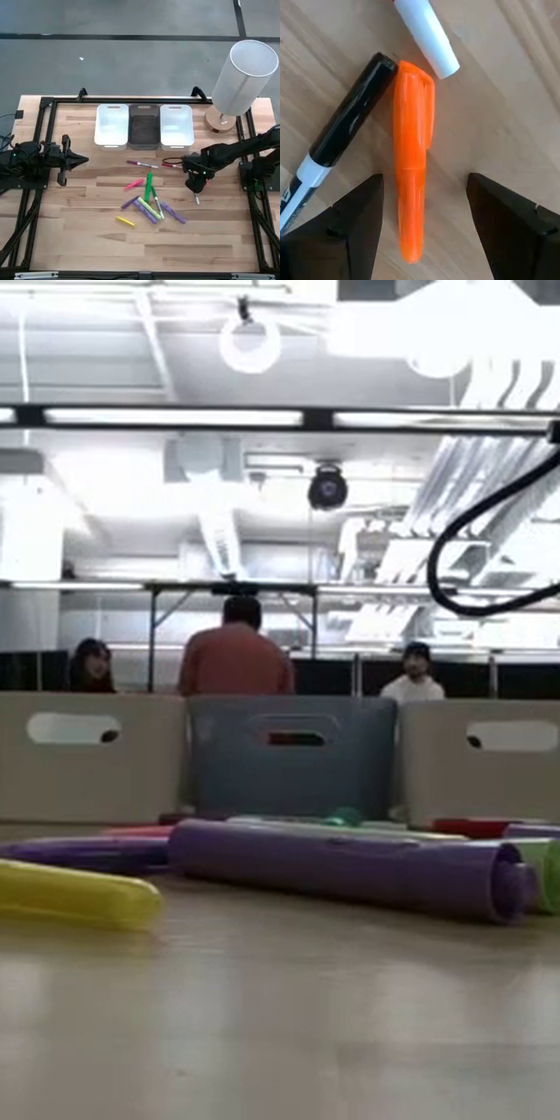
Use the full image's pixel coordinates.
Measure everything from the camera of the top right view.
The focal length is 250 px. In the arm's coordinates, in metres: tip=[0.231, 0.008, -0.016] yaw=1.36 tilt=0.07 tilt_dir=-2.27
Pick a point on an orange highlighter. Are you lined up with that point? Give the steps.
Orange highlighter: at (412, 155)
Spot straight below the gripper: (429, 183)
Offset right in the image ≈ -0.007 m
Offset up in the image ≈ 0.016 m
Image right, in the arm's axes = (cos(yaw), sin(yaw)) = (cos(1.36), sin(1.36)) = (0.209, 0.978)
Image up, in the arm's axes = (-sin(yaw), cos(yaw)) = (-0.978, 0.209)
Move = offset right × image right + offset up × image up = -0.007 × (0.209, 0.978) + 0.016 × (-0.978, 0.209) = (-0.017, -0.004) m
Target = tip + move = (0.231, 0.008) + (-0.017, -0.004) = (0.214, 0.004) m
Length of the move = √((-0.017)² + (-0.004)²) = 0.017 m
Lined up (within 0.02 m)? 0.017 < 0.02, so yes
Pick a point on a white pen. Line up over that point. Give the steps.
White pen: at (423, 35)
Spot straight below the gripper: (429, 183)
Offset right in the image ≈ -0.005 m
Offset up in the image ≈ 0.059 m
Image right, in the arm's axes = (cos(yaw), sin(yaw)) = (cos(1.36), sin(1.36)) = (0.209, 0.978)
Image up, in the arm's axes = (-sin(yaw), cos(yaw)) = (-0.978, 0.209)
Move = offset right × image right + offset up × image up = -0.005 × (0.209, 0.978) + 0.059 × (-0.978, 0.209) = (-0.059, 0.007) m
Target = tip + move = (0.231, 0.008) + (-0.059, 0.007) = (0.172, 0.015) m
Length of the move = √((-0.059)² + 0.007²) = 0.059 m
Lined up already (within 0.02 m)? 0.059 ≥ 0.02, so no
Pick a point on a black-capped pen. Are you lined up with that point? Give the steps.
Black-capped pen: at (338, 140)
Spot straight below the gripper: (429, 183)
Offset right in the image ≈ -0.035 m
Offset up in the image ≈ 0.022 m
Image right, in the arm's axes = (cos(yaw), sin(yaw)) = (cos(1.36), sin(1.36)) = (0.209, 0.978)
Image up, in the arm's axes = (-sin(yaw), cos(yaw)) = (-0.978, 0.209)
Move = offset right × image right + offset up × image up = -0.035 × (0.209, 0.978) + 0.022 × (-0.978, 0.209) = (-0.029, -0.030) m
Target = tip + move = (0.231, 0.008) + (-0.029, -0.030) = (0.202, -0.022) m
Length of the move = √((-0.029)² + (-0.030)²) = 0.042 m
Lined up (within 0.02 m)? 0.042 ≥ 0.02, so no
